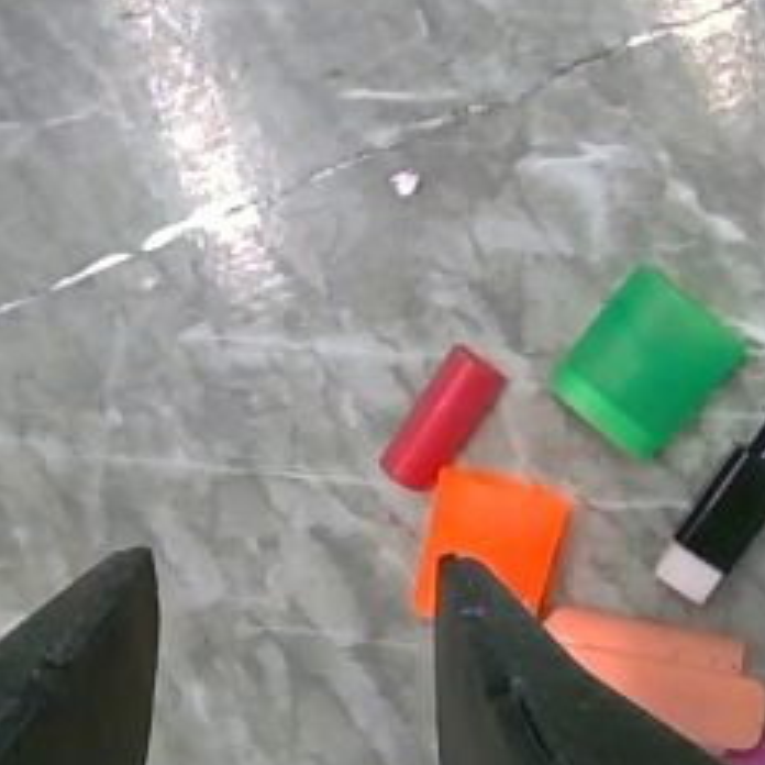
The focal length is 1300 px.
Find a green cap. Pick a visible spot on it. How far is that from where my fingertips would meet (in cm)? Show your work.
Where the fingertips would meet: pixel (287, 586), depth ~ 14.9 cm
Green cap: pixel (651, 357), depth ~ 25.0 cm
Forward = object depth - fingertip depth = 25.0 - 14.9 = 10.1 cm
Right of the fingertips ~ 6.7 cm
Down from the fingertips ~ -3.1 cm
Total distance = sqrt(forward**2 + right**2 + down**2) = sqrt(10.1**2 + 6.7**2 + (-3.1)**2) = 12.5 cm
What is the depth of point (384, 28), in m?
0.271
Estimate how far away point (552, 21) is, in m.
0.262
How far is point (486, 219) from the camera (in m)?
0.270
